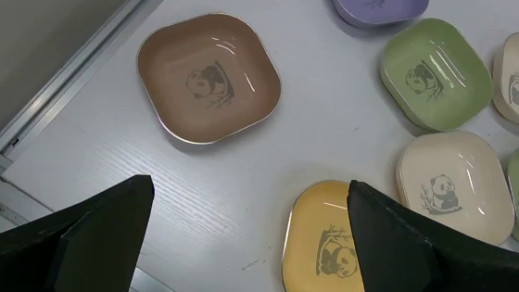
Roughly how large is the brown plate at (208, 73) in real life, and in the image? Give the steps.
Real size ≈ 14.1 cm
Endpoints: (152, 101), (264, 50)
Size in the image = √((264 - 152)² + (101 - 50)²) = 123 px
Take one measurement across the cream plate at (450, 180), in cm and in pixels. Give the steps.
Real size ≈ 14.2 cm
Endpoints: (403, 155), (512, 203)
Size in the image = √((512 - 403)² + (203 - 155)²) = 119 px
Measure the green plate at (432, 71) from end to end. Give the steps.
Real size ≈ 14.5 cm
Endpoints: (402, 32), (468, 120)
Size in the image = √((468 - 402)² + (120 - 32)²) = 110 px
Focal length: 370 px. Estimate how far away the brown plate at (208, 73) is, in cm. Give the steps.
Depth = focal length · real size / size in the image = 370 · 14.1 / 123 = 42.4 cm
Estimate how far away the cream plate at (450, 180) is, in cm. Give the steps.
Depth = focal length · real size / size in the image = 370 · 14.2 / 119 = 44.2 cm
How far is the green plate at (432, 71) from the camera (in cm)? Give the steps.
Depth = focal length · real size / size in the image = 370 · 14.5 / 110 = 48.8 cm
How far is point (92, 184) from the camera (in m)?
0.377
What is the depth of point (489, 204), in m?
0.459
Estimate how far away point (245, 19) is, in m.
0.466
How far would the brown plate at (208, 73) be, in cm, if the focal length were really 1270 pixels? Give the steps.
Depth = focal length · real size / size in the image = 1270 · 14.1 / 123 = 145.6 cm
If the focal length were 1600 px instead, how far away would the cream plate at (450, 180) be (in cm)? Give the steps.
Depth = focal length · real size / size in the image = 1600 · 14.2 / 119 = 190.9 cm
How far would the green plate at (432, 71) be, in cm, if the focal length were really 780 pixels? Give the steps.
Depth = focal length · real size / size in the image = 780 · 14.5 / 110 = 102.8 cm
